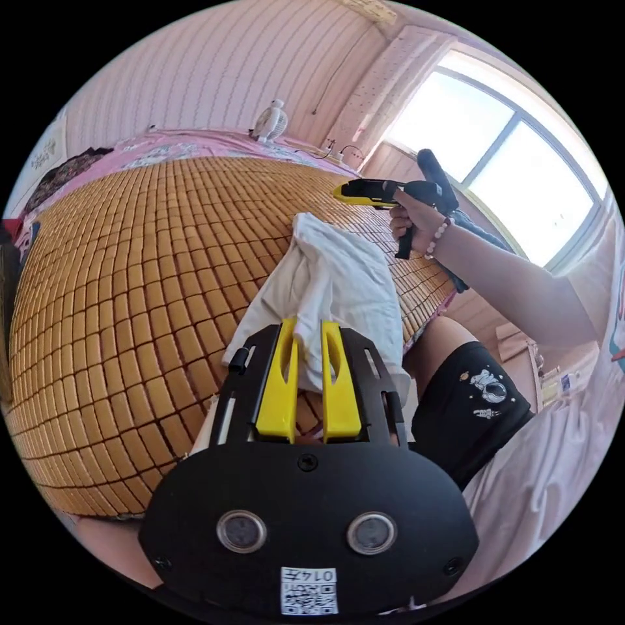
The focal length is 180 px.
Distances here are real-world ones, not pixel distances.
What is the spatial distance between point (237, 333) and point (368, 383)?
157 millimetres

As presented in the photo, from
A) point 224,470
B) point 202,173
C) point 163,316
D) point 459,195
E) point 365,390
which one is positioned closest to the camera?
point 224,470

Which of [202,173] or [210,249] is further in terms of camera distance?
[202,173]

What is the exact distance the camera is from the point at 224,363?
0.17 meters

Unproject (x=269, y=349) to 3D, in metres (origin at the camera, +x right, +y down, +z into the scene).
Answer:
(-0.024, 0.016, 0.092)

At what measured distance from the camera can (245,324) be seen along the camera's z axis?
0.655 ft

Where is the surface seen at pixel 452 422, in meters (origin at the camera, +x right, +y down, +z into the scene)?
(0.215, 0.161, 0.212)

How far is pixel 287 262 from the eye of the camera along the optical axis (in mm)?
267

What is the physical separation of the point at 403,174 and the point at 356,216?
4.549 feet

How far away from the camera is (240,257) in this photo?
0.26 meters

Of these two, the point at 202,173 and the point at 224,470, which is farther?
the point at 202,173

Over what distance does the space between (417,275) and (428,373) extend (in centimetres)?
28.3

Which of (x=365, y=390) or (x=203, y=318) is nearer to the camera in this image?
(x=365, y=390)

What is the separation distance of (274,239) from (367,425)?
327 millimetres

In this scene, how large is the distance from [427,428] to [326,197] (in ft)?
2.21

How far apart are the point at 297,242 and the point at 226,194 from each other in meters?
0.25

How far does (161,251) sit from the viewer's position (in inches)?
7.97

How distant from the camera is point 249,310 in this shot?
0.692 feet

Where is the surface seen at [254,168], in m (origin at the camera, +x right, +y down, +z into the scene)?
(-0.208, -0.510, 0.476)

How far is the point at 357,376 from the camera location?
0.08 m

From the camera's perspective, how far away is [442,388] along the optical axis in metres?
0.27

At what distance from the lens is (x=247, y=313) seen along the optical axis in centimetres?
20.7

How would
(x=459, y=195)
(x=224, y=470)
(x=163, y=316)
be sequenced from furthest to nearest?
(x=459, y=195), (x=163, y=316), (x=224, y=470)
